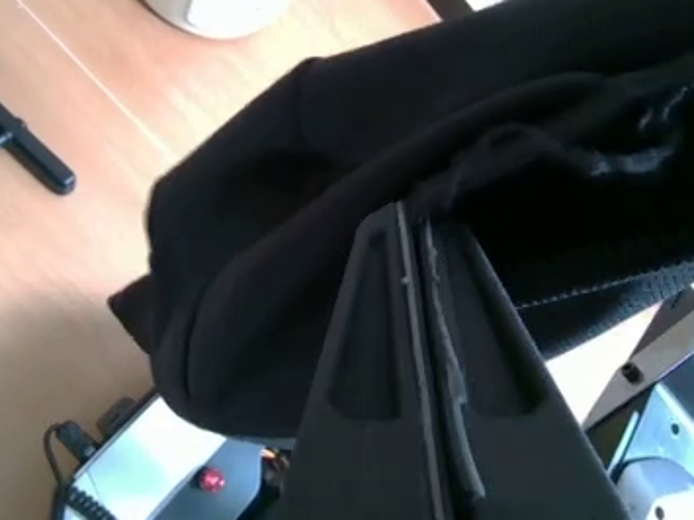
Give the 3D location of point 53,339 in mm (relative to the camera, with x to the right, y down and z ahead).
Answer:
(-452, 122, 992)

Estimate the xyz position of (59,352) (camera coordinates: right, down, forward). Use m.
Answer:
(-0.442, 0.143, 0.991)

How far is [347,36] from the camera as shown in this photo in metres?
1.443

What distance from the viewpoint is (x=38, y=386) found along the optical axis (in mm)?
966

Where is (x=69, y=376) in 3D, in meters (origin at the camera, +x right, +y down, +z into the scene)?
(-0.426, 0.179, 0.989)

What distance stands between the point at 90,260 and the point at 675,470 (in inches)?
36.72

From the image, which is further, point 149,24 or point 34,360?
point 149,24

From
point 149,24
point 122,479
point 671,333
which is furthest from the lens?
point 149,24

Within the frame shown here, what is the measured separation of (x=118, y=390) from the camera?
3.345 ft

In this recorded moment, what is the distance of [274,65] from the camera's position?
1.326m

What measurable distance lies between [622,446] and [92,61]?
1.095 meters

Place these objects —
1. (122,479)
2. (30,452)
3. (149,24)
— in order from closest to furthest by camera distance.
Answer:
(122,479)
(30,452)
(149,24)

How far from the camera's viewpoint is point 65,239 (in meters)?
1.037

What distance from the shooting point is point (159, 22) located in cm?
121.7

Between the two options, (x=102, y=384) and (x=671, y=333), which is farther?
(x=102, y=384)

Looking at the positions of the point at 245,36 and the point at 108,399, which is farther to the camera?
the point at 245,36

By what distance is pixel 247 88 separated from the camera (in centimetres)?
128.1

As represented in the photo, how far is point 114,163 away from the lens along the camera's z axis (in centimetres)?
110.8

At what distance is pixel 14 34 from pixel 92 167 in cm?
26.2

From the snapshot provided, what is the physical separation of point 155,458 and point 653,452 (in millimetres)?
615

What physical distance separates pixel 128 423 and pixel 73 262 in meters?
0.353

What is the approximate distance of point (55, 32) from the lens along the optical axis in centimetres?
111.7

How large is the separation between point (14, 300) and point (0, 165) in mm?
220
